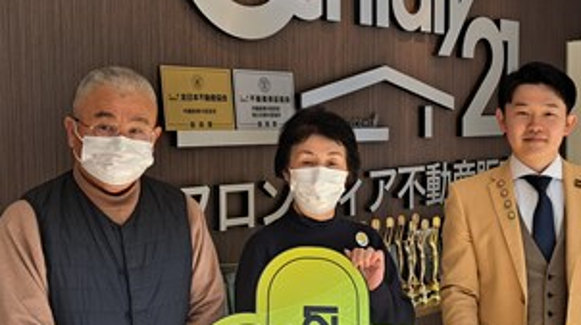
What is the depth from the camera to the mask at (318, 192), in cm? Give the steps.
Edge pixels: (289, 189), (346, 189)
Physical size across the line of sight: about 12.9 cm
Size in pixels = 346 - 289 = 57 px
Focal length: about 850 px
Distance from the camera = focal length * physical size / size in pixels = 850 * 12.9 / 57 = 192.4 cm
